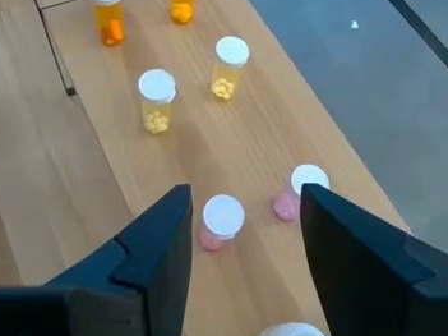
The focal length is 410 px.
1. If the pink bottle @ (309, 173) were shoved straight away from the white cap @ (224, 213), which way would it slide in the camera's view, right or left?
Right
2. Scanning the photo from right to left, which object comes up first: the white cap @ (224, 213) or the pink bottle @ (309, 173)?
The pink bottle
